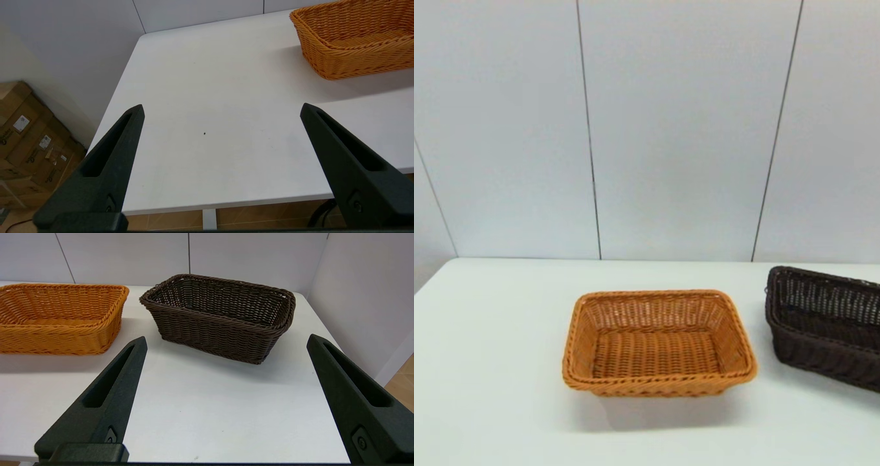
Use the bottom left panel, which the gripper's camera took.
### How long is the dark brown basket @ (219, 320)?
266 millimetres.

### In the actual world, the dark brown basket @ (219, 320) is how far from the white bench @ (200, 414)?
148 millimetres.

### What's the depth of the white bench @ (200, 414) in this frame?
303 millimetres.

